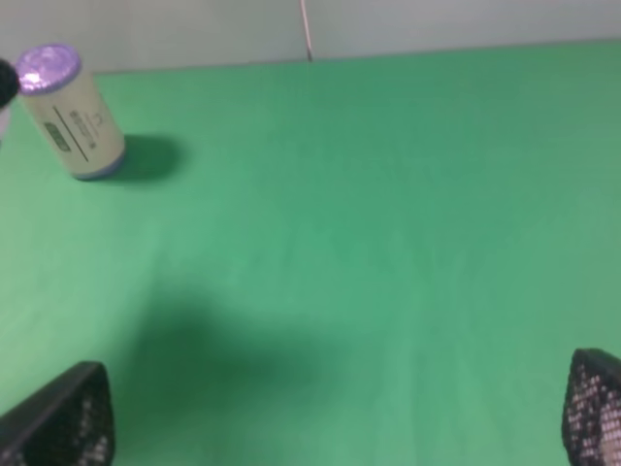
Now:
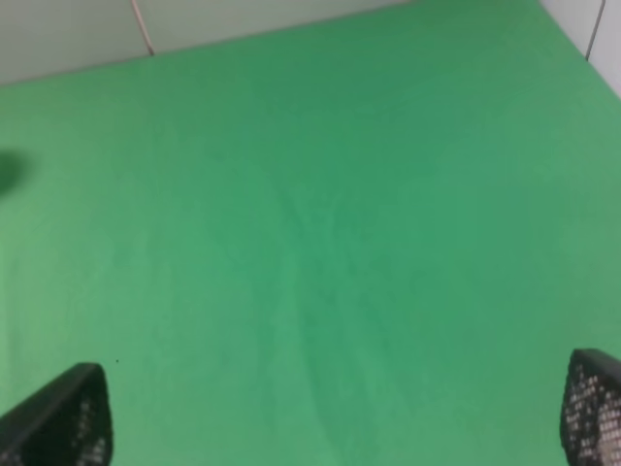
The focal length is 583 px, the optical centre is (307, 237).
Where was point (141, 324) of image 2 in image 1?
[267, 332]
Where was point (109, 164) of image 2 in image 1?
[256, 165]
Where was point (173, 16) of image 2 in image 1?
[337, 25]
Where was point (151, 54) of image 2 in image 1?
[309, 59]
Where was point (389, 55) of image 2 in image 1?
[550, 93]
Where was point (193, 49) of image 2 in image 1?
[350, 57]
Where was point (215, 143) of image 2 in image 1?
[358, 161]
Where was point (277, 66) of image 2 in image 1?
[431, 87]
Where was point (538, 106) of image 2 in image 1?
out of view
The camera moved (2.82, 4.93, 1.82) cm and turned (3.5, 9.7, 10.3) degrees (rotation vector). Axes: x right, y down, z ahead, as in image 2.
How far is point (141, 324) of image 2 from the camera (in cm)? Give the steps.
Same point in image 1: (267, 332)
Lens distortion: small
Corrected for the turn = (267, 332) rotated by (-3.5, -9.7, -10.3) degrees = (187, 387)
Parallax in y = 387 - 324 = 63 px
Pixels from centre = 387 - 237 = 150 px
Depth = (focal length · move down - pixels from centre · move ahead) / parallax = (583 · 4.93 - 150 · 1.82) / 63 = (2874.19 - 273) / 63 = 2601.19 / 63 = 41.3 cm
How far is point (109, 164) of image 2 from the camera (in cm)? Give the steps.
Same point in image 1: (256, 165)
Lens distortion: small
Corrected for the turn = (256, 165) rotated by (-3.5, -9.7, -10.3) degrees = (146, 219)
Parallax in y = 219 - 164 = 55 px
Pixels from centre = 219 - 237 = -18 px
Depth = (focal length · move down - pixels from centre · move ahead) / parallax = (583 · 4.93 - (-18) · 1.82) / 55 = (2874.19 - (-32.76)) / 55 = 2906.95 / 55 = 52.9 cm
